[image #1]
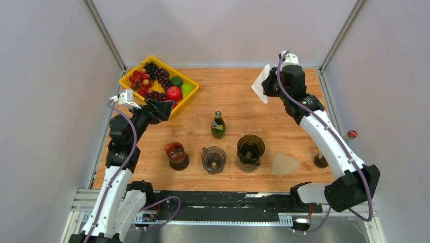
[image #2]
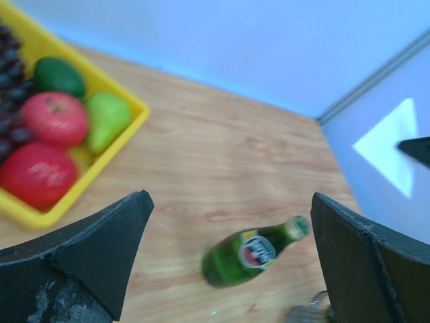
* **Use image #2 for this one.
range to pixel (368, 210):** 881 mm
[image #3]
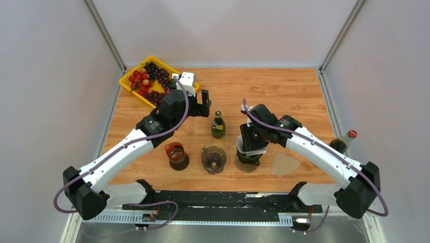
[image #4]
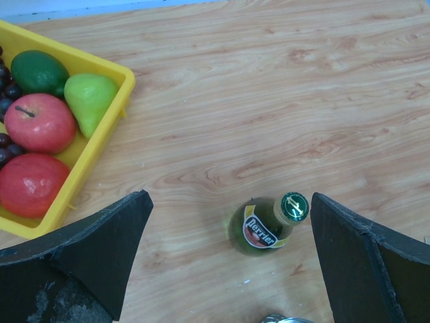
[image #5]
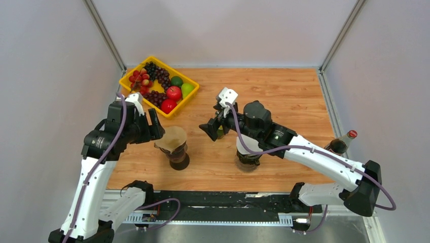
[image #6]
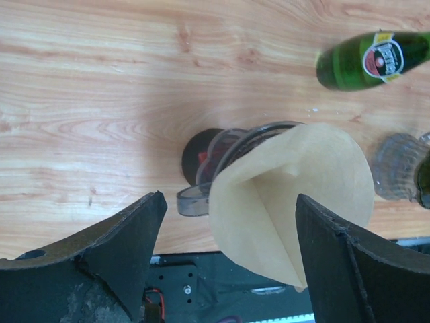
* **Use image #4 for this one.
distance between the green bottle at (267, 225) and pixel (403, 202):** 309 mm
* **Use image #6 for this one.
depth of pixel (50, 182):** 358 mm
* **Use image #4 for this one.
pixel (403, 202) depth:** 452 mm
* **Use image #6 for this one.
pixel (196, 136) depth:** 389 mm
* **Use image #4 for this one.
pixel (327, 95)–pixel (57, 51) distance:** 432 mm
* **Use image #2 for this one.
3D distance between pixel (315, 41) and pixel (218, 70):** 260 mm
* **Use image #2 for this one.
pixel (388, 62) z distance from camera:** 856 mm
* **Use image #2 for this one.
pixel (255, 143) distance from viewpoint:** 710 mm
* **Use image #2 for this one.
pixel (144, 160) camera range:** 496 mm
